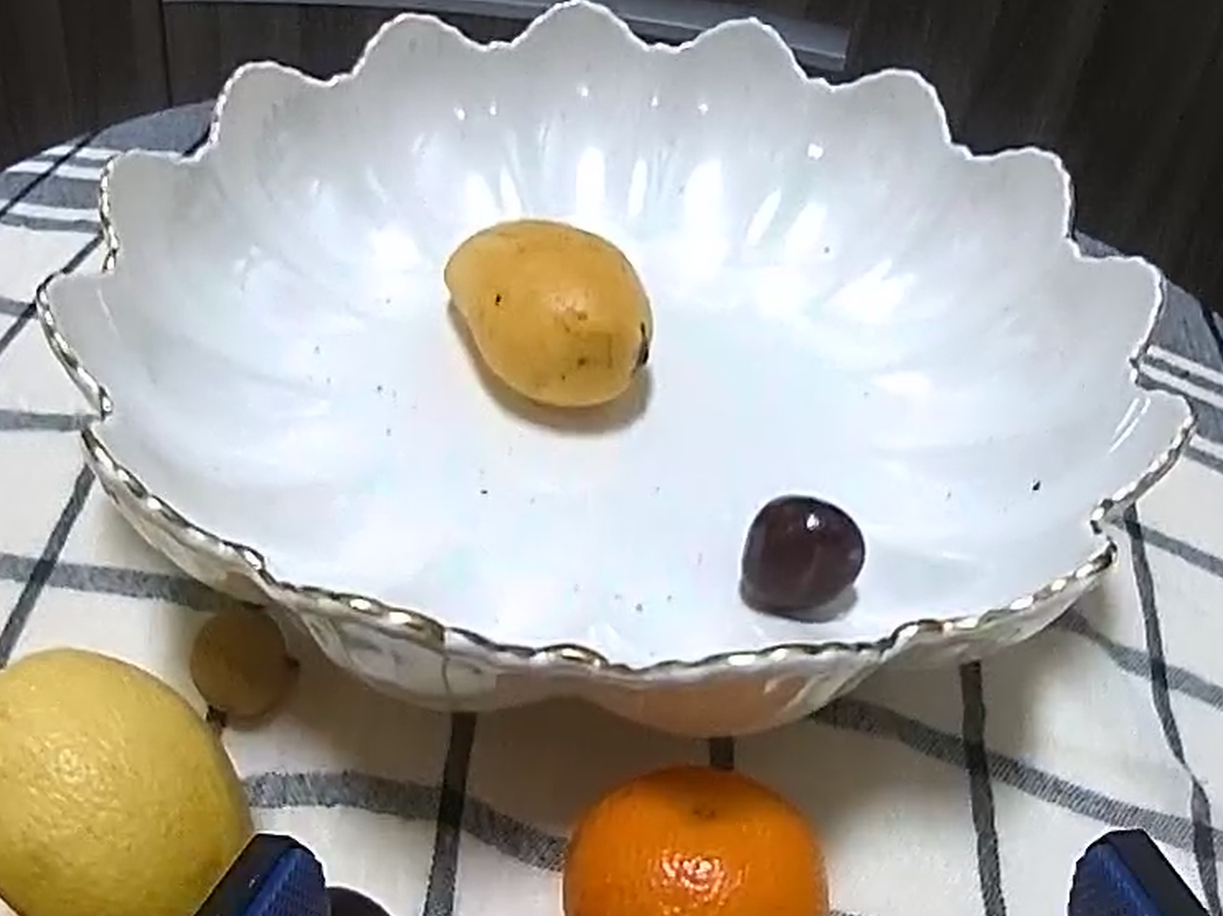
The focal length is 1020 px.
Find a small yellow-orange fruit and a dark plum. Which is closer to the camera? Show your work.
Small yellow-orange fruit: pixel (547, 316), depth ≈ 25.4 cm
Dark plum: pixel (802, 555), depth ≈ 22.5 cm
Depths: 22.5 < 25.4
Answer: dark plum
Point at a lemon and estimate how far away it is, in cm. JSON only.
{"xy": [89, 802], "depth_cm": 14.0}
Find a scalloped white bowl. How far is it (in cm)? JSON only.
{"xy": [288, 349], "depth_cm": 27.6}
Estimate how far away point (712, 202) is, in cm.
34.2
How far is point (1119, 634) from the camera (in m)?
0.262
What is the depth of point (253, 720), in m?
0.208
